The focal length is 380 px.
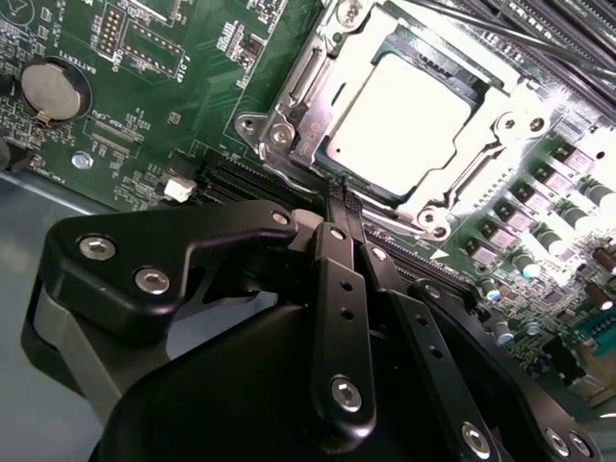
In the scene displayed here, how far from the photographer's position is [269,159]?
0.15 metres

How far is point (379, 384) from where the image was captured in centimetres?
7.9

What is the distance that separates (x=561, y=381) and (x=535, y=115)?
14.6 cm

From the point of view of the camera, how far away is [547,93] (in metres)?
0.14

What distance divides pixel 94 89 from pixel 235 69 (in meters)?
0.05

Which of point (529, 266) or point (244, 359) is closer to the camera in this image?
point (244, 359)

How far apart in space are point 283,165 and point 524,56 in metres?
0.09

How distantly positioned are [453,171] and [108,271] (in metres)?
0.13

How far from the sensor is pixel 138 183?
159mm

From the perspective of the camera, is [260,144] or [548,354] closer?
[260,144]

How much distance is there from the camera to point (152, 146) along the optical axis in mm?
150

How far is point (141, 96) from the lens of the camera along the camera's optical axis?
0.14 metres

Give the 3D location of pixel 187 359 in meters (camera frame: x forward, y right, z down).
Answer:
(0.066, -0.021, 0.023)

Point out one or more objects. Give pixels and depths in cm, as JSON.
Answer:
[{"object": "cpu cover", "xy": [306, 95], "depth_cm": 13.3}, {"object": "coin battery", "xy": [55, 91], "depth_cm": 13.4}, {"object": "thin metal lever rod", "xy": [292, 183], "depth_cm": 15.6}, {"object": "green motherboard", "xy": [193, 86], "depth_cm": 13.8}]

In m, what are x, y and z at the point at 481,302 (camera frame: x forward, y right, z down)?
(0.178, 0.082, 0.035)

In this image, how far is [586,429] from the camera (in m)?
0.17

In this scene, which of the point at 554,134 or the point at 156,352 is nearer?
the point at 156,352

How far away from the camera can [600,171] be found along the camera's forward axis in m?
0.15
